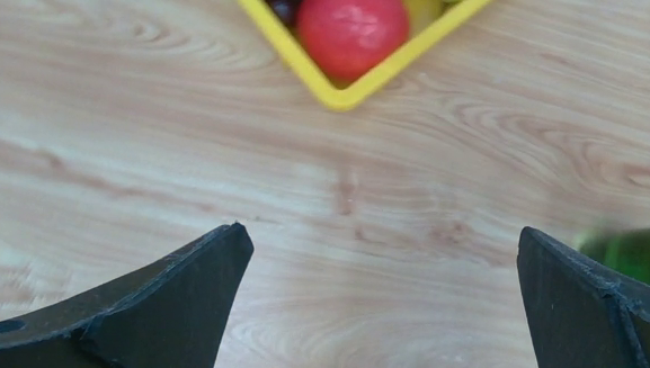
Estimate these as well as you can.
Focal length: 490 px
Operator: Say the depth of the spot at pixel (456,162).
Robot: About 382 millimeters
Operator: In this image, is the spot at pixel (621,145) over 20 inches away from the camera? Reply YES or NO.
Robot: NO
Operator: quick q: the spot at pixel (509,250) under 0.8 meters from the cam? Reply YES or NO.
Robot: YES
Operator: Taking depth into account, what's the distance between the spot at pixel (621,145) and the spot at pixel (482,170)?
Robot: About 128 millimeters
